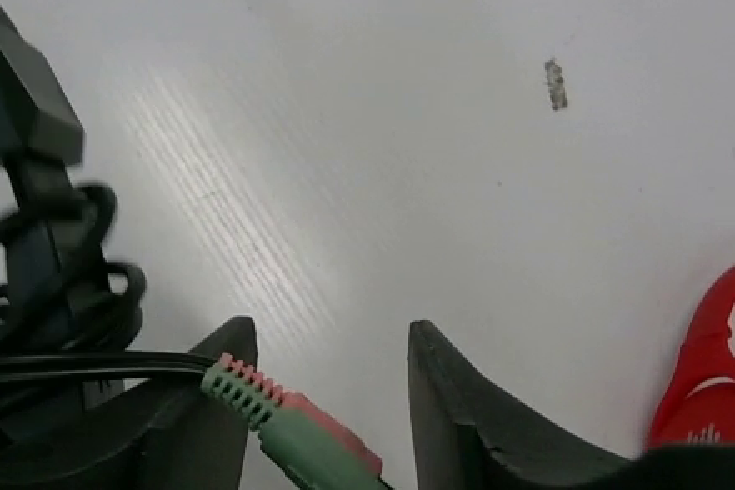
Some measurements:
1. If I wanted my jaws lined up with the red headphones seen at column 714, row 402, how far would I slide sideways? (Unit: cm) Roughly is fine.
right by 17 cm
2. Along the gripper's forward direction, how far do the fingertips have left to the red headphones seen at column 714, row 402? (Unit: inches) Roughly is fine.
approx. 2 in
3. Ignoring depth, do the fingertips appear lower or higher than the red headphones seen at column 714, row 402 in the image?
higher
